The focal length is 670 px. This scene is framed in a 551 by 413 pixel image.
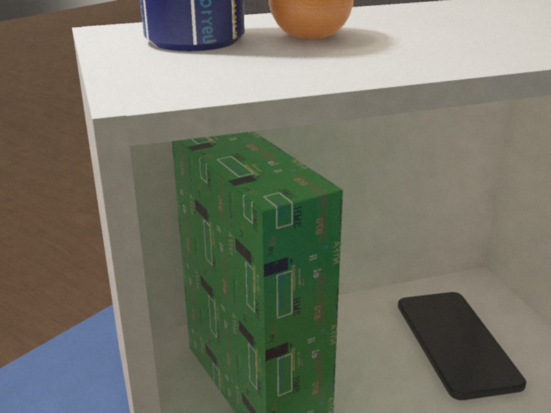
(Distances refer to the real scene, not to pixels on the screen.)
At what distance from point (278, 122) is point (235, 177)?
107 millimetres

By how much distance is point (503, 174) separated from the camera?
27.46 inches

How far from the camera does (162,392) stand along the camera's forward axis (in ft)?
1.910

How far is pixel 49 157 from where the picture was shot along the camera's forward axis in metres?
2.670

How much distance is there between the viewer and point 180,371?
606mm

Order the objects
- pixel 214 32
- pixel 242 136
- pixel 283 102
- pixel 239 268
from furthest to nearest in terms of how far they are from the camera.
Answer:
pixel 242 136 > pixel 239 268 > pixel 214 32 > pixel 283 102

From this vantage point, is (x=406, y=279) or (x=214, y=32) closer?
(x=214, y=32)

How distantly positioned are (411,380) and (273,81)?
1.090ft

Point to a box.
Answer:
(260,271)

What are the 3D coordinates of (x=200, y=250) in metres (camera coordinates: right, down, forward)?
(-0.061, 0.035, 0.540)

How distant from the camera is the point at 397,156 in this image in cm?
65.6

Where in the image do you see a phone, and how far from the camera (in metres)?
(460, 347), 0.620 metres

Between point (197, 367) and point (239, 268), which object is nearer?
point (239, 268)

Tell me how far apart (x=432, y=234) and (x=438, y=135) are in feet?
0.372

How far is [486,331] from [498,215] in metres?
0.139

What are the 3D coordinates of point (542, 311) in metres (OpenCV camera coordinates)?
(0.268, 0.106, 0.669)

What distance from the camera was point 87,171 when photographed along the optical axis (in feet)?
8.357

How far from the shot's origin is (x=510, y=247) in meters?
0.706

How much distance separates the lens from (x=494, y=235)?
730 millimetres
